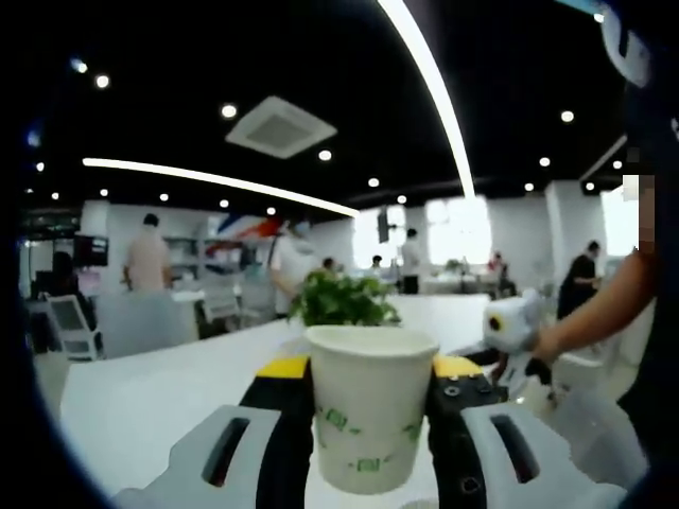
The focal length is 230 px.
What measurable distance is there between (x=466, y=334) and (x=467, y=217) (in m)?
4.863

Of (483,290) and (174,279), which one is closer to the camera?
(483,290)

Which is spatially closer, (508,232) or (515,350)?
(515,350)

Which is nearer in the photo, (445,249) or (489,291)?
(489,291)

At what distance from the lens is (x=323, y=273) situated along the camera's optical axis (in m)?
0.880

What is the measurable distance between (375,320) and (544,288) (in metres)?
4.247

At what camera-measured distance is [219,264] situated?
456.7cm

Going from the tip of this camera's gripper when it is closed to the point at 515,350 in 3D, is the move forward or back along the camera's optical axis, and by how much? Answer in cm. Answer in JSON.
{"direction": "forward", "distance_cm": 10.4}

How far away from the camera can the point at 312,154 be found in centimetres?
346.6

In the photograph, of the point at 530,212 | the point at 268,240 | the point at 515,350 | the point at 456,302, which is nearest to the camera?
the point at 515,350

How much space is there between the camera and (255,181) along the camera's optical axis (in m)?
4.048

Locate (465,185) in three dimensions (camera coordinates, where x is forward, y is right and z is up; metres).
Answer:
(4.038, 2.066, 1.533)

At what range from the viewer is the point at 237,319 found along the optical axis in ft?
8.610

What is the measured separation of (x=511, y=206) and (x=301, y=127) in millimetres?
4879

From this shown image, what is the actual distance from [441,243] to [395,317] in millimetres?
4851

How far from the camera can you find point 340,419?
3.25 inches

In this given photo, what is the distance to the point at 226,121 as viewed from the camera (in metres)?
2.002

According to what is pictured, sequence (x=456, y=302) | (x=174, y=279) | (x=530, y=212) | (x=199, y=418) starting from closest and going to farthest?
1. (x=199, y=418)
2. (x=456, y=302)
3. (x=174, y=279)
4. (x=530, y=212)

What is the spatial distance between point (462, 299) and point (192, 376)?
172.6 centimetres

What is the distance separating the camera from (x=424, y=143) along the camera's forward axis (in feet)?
10.412

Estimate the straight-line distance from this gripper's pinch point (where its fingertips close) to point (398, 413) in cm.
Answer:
4.9

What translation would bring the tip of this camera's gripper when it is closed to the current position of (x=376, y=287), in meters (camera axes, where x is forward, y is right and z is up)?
(0.682, 0.052, -0.045)

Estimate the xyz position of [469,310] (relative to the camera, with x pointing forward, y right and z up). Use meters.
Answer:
(1.272, 0.664, -0.303)

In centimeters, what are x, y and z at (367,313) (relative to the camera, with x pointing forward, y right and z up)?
(77.0, 1.8, -18.0)

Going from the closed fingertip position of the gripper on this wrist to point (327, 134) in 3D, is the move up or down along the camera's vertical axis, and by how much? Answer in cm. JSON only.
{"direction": "up", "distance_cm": 145.2}

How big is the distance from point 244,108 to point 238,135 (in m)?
0.363

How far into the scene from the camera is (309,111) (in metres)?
1.774
